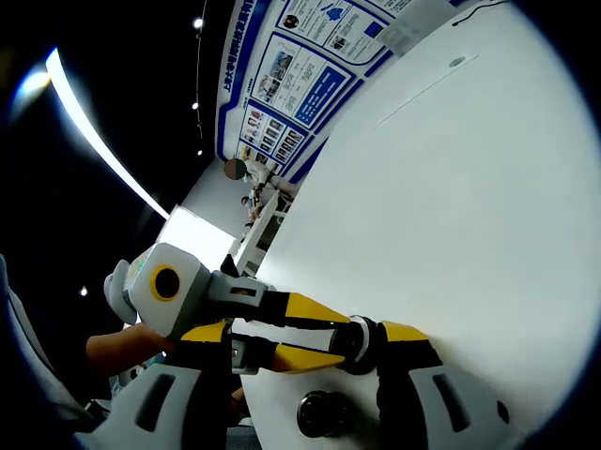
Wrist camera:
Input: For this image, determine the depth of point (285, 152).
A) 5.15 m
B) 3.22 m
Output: B
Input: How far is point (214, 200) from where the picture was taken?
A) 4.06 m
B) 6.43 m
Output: A
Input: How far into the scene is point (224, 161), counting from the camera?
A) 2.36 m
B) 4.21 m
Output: B
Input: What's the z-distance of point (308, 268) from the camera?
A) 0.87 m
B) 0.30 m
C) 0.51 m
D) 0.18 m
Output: B
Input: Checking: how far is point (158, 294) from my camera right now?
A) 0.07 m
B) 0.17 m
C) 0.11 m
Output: C
